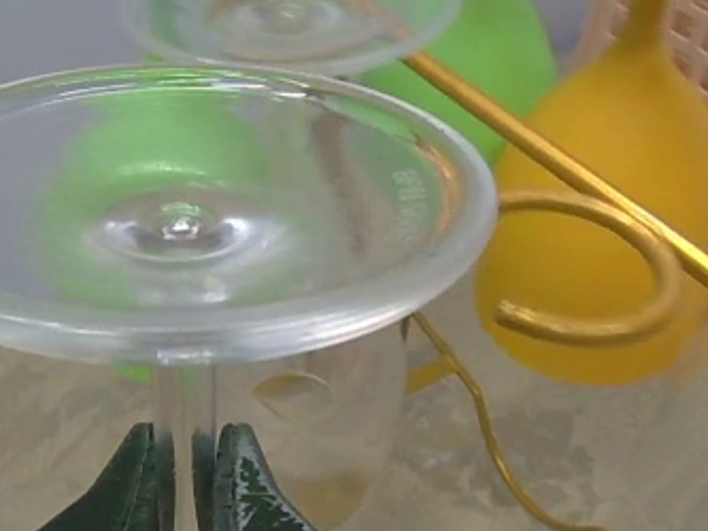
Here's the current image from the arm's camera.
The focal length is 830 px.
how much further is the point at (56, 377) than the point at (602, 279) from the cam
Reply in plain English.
The point at (56, 377) is 0.237 metres farther back.
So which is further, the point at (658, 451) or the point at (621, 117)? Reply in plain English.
The point at (658, 451) lies farther out.
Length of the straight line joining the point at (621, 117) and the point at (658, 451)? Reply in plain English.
~0.307 metres
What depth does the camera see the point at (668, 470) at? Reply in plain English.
About 0.488 metres.
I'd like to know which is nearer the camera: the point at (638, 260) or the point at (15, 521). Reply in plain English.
The closer one is the point at (638, 260).
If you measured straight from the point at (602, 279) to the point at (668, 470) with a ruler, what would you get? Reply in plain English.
That's roughly 0.263 metres.
